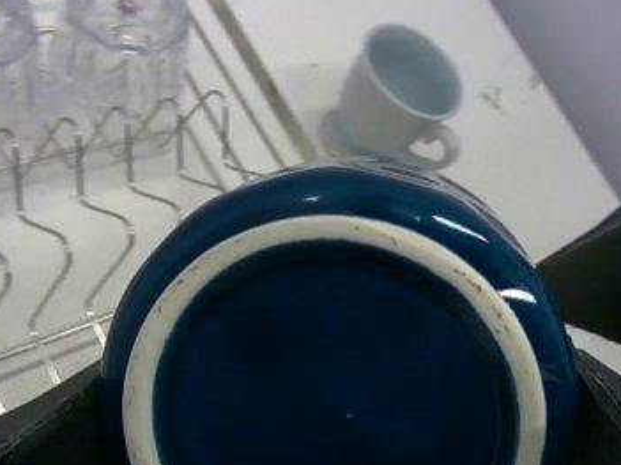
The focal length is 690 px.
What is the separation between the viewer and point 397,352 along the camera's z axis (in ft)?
0.359

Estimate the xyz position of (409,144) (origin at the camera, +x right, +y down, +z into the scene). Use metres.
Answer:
(0.077, -0.068, 0.535)

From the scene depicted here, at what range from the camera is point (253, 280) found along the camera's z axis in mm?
112

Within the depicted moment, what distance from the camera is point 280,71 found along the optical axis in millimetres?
585

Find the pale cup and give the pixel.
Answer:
[402, 94]

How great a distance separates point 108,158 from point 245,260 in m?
0.389

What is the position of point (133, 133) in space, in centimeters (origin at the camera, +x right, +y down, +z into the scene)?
(-11.9, -6.7, 49.2)

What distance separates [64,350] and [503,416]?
0.343 metres

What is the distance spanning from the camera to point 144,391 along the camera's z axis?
0.113m

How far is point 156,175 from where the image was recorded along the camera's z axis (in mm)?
484

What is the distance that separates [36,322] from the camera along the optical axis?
0.405 meters

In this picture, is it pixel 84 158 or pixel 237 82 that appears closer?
pixel 84 158

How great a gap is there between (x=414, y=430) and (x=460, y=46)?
0.660 metres

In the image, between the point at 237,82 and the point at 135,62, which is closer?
the point at 135,62

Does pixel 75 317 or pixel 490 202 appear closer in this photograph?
pixel 75 317

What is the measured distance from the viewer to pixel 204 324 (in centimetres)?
11.3

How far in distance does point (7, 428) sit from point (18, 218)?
0.354 meters

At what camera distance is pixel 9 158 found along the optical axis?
44.0cm
